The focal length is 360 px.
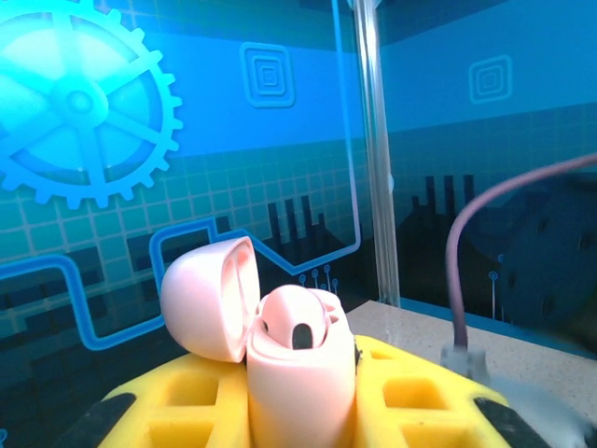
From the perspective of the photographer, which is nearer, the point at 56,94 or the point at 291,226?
the point at 56,94

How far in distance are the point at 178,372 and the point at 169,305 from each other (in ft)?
0.044

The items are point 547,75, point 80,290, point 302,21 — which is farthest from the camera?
point 302,21

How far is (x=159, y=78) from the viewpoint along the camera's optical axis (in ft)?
1.839

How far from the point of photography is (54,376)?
487 mm

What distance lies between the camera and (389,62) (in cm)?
81.1

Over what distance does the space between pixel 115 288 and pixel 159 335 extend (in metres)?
0.106

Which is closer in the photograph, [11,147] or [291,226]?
[11,147]

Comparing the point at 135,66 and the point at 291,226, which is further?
the point at 291,226

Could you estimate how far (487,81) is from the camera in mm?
669

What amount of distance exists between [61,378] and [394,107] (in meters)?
0.796

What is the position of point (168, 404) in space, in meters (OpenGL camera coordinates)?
(-0.024, -0.033, -0.065)

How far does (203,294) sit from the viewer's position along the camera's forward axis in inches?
2.56

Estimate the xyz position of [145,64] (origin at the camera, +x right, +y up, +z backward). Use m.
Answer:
(-0.231, 0.240, -0.546)

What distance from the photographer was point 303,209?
76.2 centimetres

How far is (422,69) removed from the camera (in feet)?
2.486

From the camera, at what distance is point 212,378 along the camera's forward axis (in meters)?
0.069

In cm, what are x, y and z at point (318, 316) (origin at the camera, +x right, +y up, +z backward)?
(0.4, -1.7, -6.8)

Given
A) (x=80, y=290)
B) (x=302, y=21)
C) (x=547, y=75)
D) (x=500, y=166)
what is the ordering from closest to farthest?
(x=80, y=290), (x=547, y=75), (x=500, y=166), (x=302, y=21)

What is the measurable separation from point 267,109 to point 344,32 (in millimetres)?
289

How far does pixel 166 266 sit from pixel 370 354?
55.4 centimetres

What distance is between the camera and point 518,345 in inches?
25.25

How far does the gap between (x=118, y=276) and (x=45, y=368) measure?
0.480 feet
